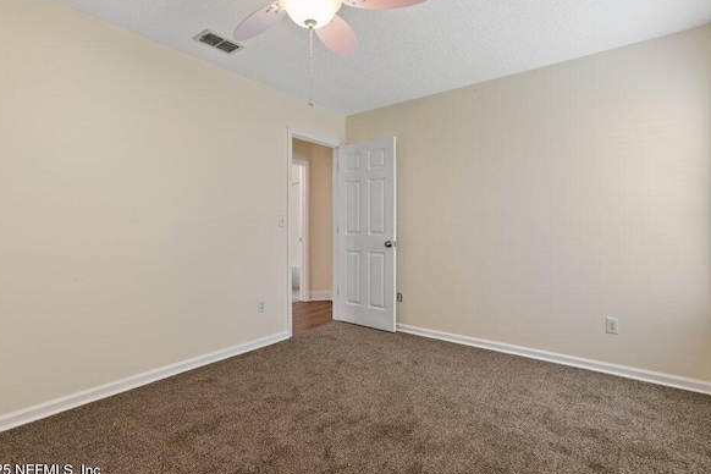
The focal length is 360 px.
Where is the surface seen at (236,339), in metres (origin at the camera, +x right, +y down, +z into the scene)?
(-1.07, 0.92, 3.21)

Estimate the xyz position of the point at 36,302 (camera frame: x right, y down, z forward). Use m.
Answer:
(-1.91, 0.39, 2.12)

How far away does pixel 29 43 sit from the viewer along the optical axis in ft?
6.80

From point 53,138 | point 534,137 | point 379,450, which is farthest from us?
point 534,137

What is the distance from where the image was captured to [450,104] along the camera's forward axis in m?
3.53

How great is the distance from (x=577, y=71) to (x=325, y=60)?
2026 mm

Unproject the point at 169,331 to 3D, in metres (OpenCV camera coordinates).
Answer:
(-1.44, 0.73, 2.75)

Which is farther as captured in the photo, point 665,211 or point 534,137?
point 534,137

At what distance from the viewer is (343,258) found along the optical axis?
429 cm

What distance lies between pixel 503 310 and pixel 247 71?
3.14 meters

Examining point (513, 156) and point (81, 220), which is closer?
point (81, 220)

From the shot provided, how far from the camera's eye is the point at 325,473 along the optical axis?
1639 millimetres

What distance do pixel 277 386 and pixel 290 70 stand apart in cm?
257

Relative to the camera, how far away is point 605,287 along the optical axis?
9.08 ft

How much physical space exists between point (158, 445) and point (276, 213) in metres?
2.18

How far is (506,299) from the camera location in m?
3.24

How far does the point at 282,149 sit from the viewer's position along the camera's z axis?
3602 mm

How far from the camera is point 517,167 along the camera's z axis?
3.17m

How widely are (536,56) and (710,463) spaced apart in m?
2.75

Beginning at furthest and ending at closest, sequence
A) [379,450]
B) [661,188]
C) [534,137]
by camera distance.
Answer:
[534,137], [661,188], [379,450]

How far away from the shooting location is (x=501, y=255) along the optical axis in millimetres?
3265

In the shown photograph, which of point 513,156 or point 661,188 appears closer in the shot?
point 661,188

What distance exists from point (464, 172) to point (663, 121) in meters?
1.48
